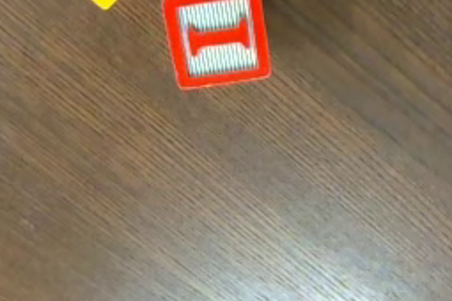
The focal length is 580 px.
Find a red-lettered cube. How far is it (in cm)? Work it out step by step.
Location: (213, 2)
Edge pixels: (169, 37), (262, 22)
Size in the image = sqrt((262 - 169)^2 + (37 - 22)^2) = 94 px
Physical size: about 2.8 cm
Depth = focal length * physical size / size in the image = 580 * 2.8 / 94 = 17.3 cm
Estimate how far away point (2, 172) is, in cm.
23.1
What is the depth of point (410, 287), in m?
0.24
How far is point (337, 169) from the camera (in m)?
0.22
